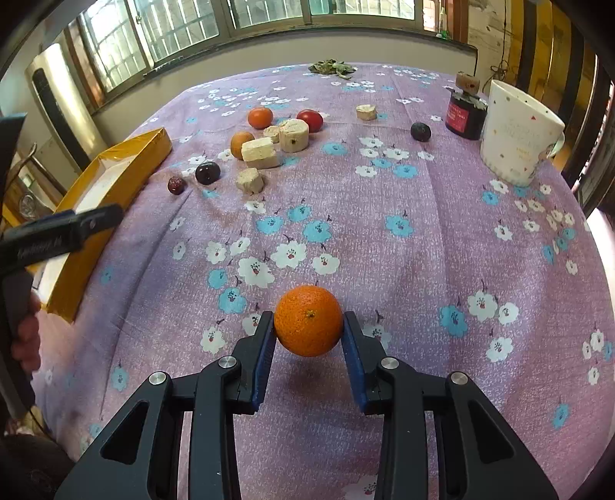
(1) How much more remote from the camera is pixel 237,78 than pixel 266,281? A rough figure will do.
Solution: 14 inches.
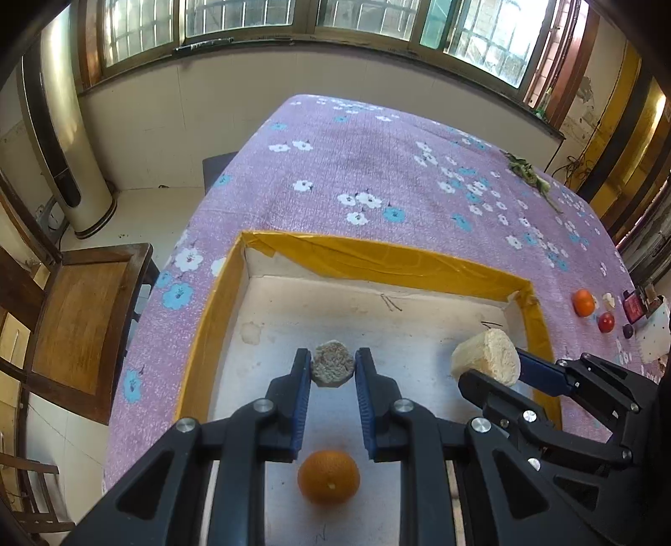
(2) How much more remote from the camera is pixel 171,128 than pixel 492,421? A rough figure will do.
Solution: 35 inches.
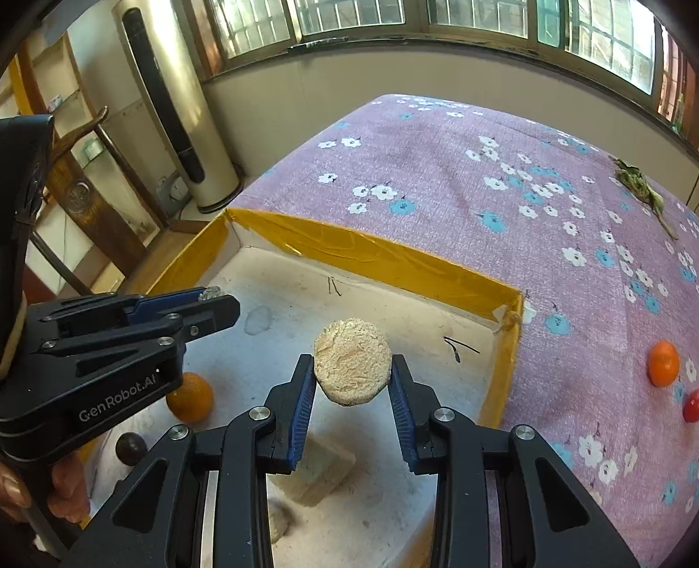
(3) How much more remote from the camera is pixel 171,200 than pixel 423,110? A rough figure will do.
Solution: 52 inches.
